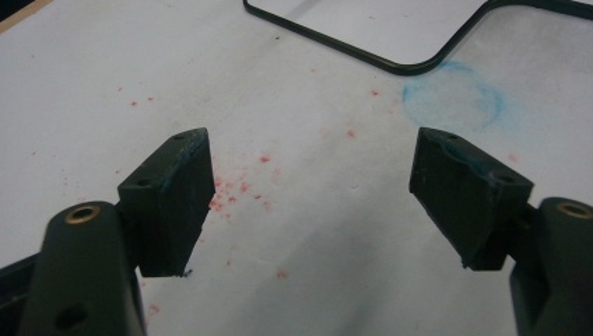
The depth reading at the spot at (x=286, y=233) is 0.133 m.
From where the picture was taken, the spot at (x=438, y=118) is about 0.146 m away.
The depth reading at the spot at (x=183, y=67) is 0.210 m.
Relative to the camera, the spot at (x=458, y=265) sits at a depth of 0.112 m.
